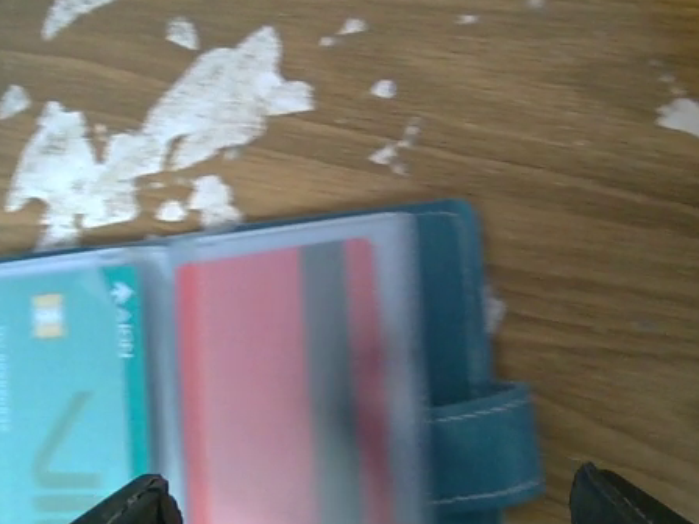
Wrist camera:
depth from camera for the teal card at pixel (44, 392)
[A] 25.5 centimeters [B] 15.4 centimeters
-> [B]
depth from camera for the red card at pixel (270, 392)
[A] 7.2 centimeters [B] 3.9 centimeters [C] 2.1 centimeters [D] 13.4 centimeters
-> [D]
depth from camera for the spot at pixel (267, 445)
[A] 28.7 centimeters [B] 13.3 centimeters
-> [B]
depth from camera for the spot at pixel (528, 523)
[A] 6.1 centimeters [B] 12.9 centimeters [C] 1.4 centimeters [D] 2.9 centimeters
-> [B]
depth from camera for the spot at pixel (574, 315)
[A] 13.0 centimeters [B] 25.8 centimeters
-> [A]
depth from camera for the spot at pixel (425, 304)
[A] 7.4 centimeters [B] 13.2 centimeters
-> [B]
